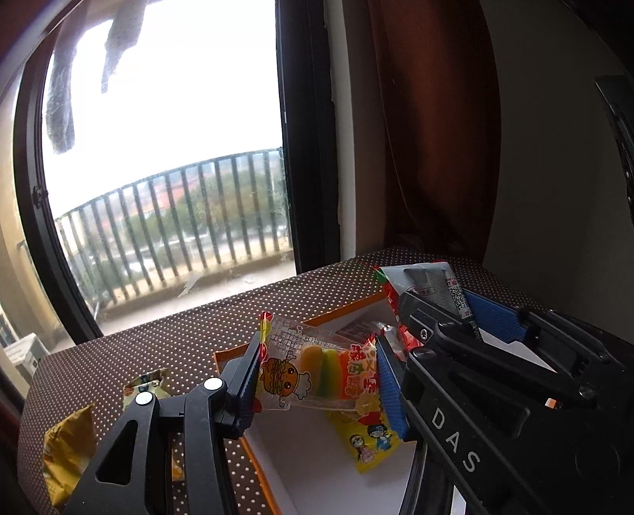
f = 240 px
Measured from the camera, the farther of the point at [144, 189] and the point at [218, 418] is the point at [144, 189].
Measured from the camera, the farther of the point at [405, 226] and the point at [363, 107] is the point at [405, 226].
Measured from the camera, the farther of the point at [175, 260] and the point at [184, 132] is the point at [175, 260].
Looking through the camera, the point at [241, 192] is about 57.4 centimeters away.
